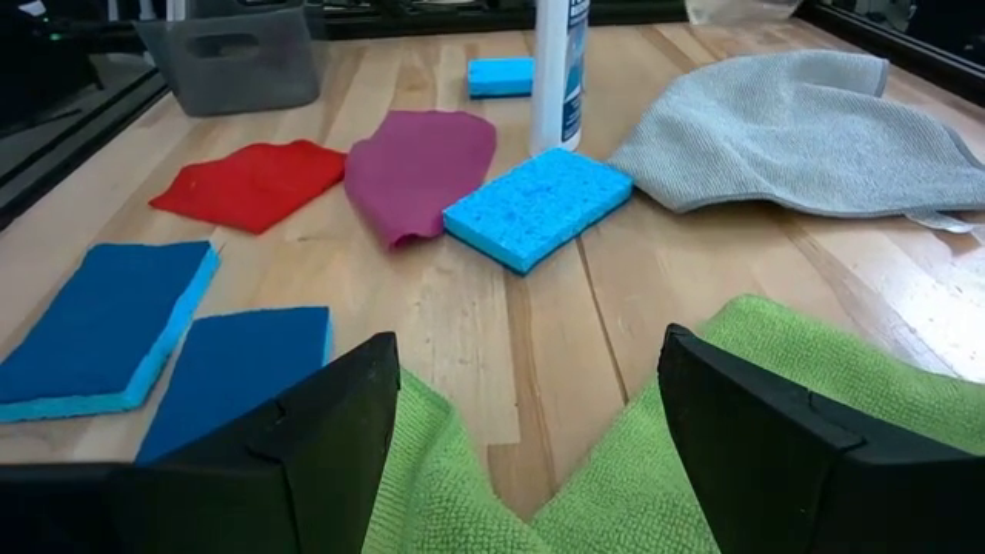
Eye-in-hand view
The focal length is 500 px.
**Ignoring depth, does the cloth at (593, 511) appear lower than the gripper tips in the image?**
Yes.

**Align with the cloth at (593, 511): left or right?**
Hmm, right.

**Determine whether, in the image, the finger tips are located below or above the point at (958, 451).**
The finger tips appear above the point at (958, 451) in the image.

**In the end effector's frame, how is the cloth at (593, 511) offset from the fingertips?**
Move the gripper 0.9 inches right, 2.8 inches down and 1.0 inches forward.

